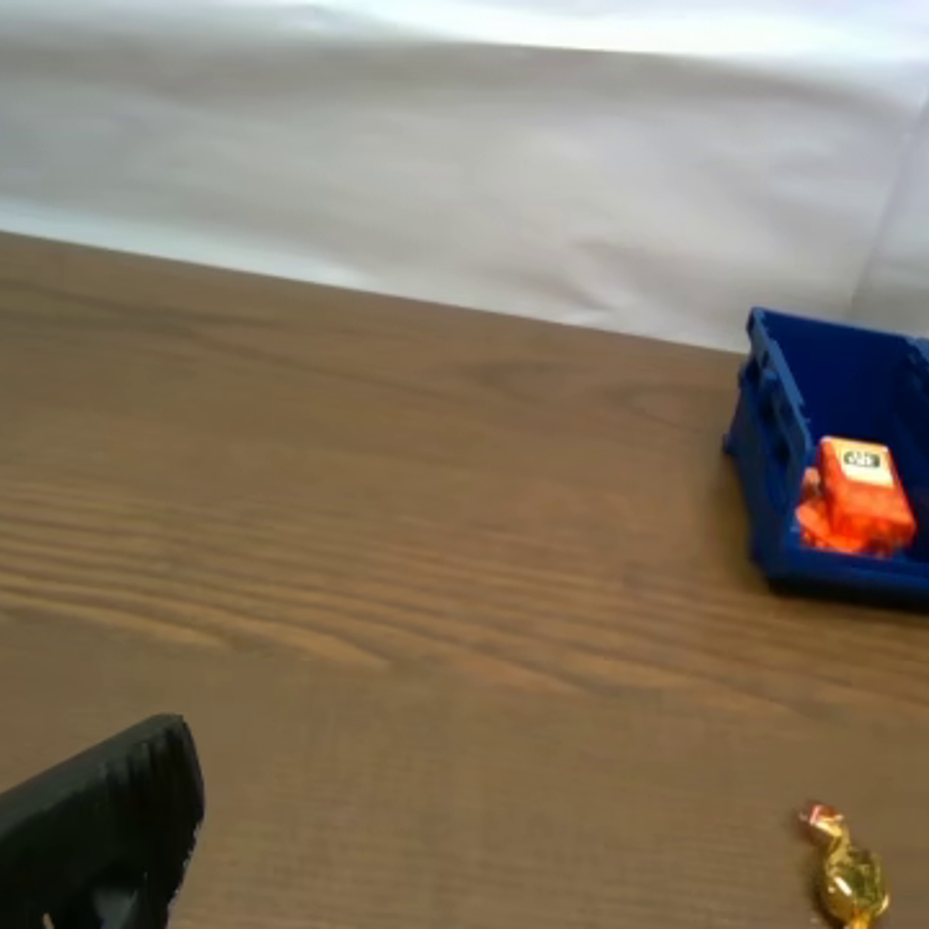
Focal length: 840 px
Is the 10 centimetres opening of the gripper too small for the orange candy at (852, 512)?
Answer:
No.
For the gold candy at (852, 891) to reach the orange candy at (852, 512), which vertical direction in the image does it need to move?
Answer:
Up.
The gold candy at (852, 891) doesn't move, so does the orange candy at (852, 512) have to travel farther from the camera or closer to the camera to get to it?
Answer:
Closer.
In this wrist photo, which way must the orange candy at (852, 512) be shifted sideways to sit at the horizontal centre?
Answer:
Left.
